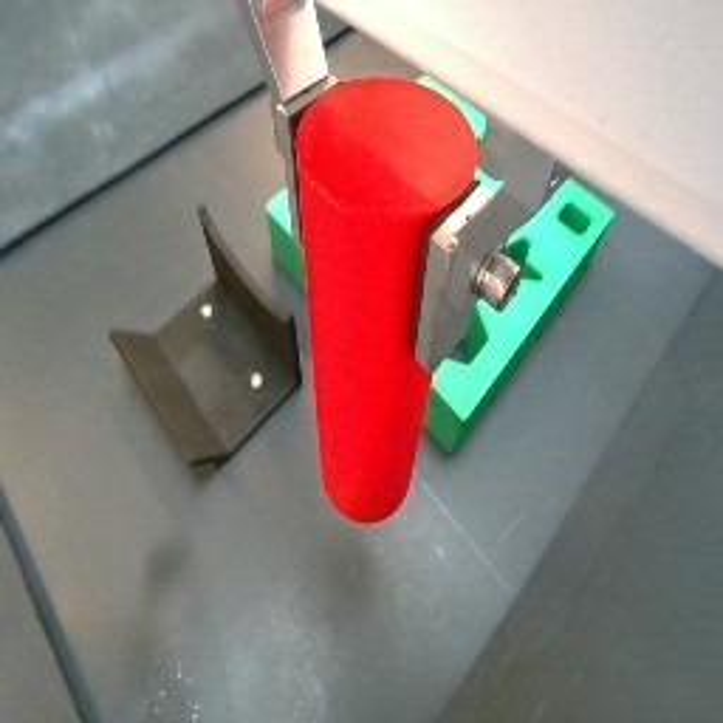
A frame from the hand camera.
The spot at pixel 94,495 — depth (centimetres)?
approx. 33.9 centimetres

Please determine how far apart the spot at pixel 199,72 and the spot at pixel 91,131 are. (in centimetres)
approx. 13.0 centimetres

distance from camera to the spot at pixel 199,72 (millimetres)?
approx. 512 millimetres

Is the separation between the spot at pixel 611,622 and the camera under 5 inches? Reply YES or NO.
NO

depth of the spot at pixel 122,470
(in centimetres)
approx. 34.8 centimetres

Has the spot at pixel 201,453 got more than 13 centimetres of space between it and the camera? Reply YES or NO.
YES

